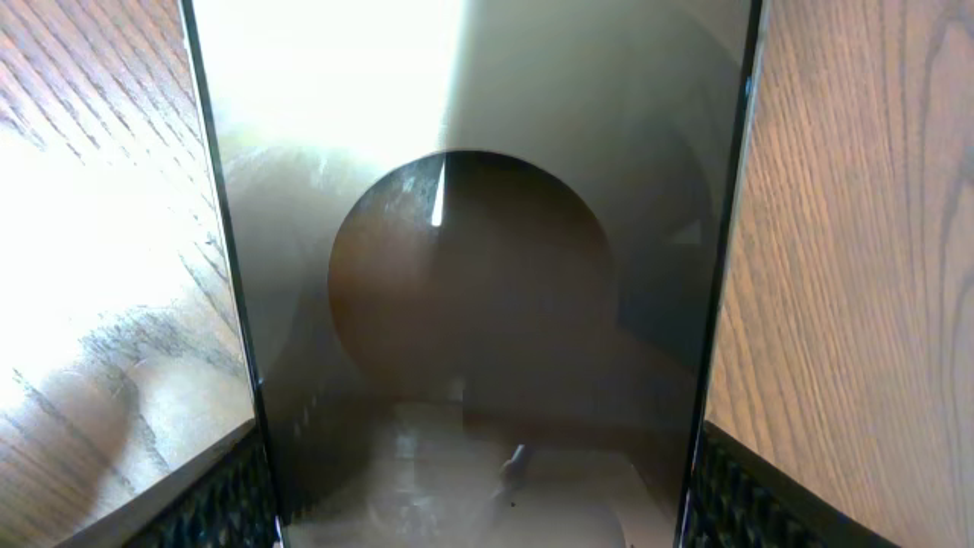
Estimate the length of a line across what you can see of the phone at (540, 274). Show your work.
True size: about 7.7 cm
Edge pixels: (232, 274), (722, 274)
Size in the image = 722 - 232 = 490 px
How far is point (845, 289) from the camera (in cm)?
33.4
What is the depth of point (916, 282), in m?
0.354
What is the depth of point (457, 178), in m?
0.072
